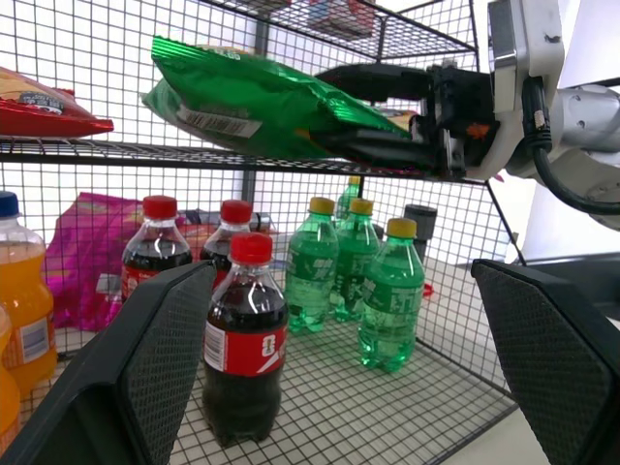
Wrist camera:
Prompt: how far behind the point at 580,357, depth-wise, is the orange drink bottle at 15,291?
Response: Compared with the point at 580,357, the orange drink bottle at 15,291 is farther from the lens by 21.1 centimetres.

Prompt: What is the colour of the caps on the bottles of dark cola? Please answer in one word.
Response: Red

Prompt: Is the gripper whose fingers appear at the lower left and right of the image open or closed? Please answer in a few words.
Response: It is open

Prompt: Who is nearer to the camera, the point at 162,260 or the point at 161,365?
Response: Measured from the camera, the closer of the point at 162,260 and the point at 161,365 is the point at 161,365.

Prompt: At what distance from the camera does the point at 312,100 appear?
Response: The point at 312,100 is at a depth of 20.5 centimetres.

Prompt: Estimate the camera's range to the point at 190,284.
Response: In this image, the depth of the point at 190,284 is roughly 8.5 centimetres.

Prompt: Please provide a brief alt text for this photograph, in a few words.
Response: Robot grippers at wire shelves of drinks and snacks

